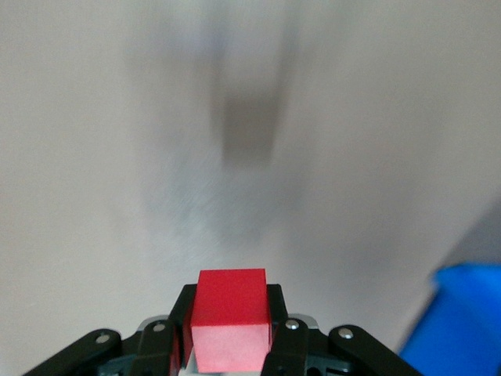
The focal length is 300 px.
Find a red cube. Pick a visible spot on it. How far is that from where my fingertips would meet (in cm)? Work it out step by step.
Where the fingertips would meet: pixel (232, 299), depth ≈ 16.4 cm
Red cube: pixel (230, 319), depth ≈ 12.9 cm
Forward = object depth - fingertip depth = 12.9 - 16.4 = -3.5 cm
Right of the fingertips ≈ 0.1 cm
Down from the fingertips ≈ -0.4 cm
Straight-line distance = √(forward² + right² + down²) = √((-3.5)² + 0.1² + (-0.4)²) = 3.5 cm
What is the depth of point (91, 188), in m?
0.23
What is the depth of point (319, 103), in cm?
21.7
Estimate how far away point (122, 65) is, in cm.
19.3
